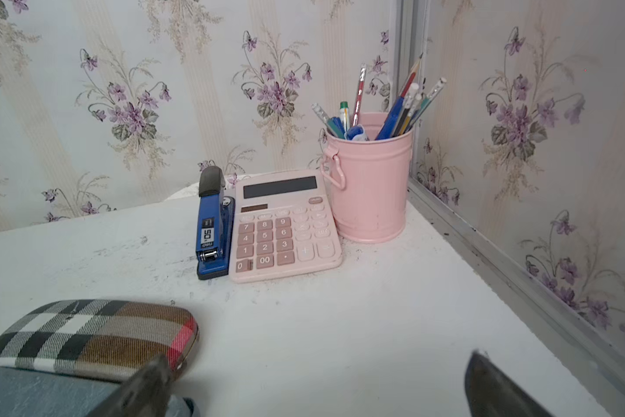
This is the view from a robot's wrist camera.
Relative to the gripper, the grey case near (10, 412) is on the left.
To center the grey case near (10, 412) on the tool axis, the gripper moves 0.186 m left and 0.101 m down.
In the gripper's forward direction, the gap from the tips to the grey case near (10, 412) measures 0.044 m.
